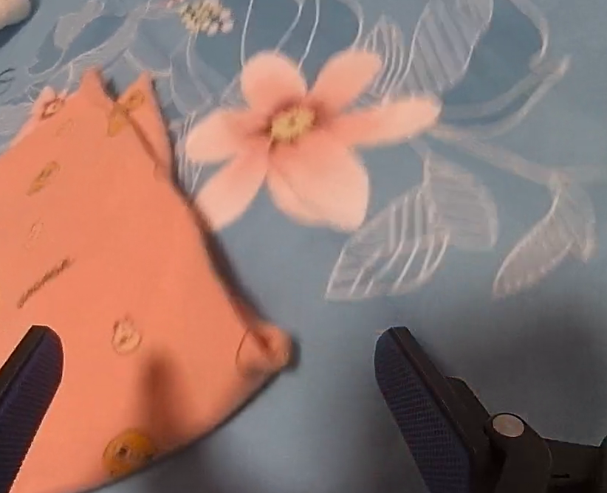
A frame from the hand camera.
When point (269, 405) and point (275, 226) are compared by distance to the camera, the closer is point (269, 405).
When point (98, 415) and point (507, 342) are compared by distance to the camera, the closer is point (507, 342).
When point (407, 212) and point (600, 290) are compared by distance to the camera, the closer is point (600, 290).
